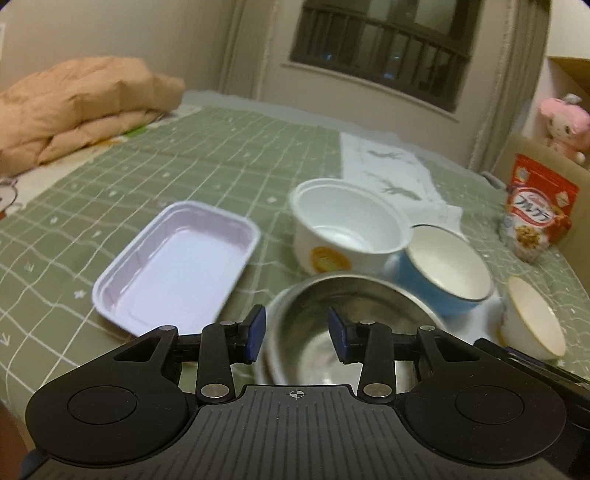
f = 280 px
**Range to the surface at x=251, y=375? A rough figure will do.**
around 8 inches

**Depth estimate for the surface at x=328, y=119, please. A rough figure will do.**
around 45 inches

**Quick one: the surface at x=245, y=153 nearer the lens than the surface at x=362, y=240?**
no

**Tell me whether the surface at x=527, y=312 is closer to the camera than the surface at x=264, y=121.**
yes

**distance camera the surface at x=394, y=342
A rough figure will do.**
around 4 inches

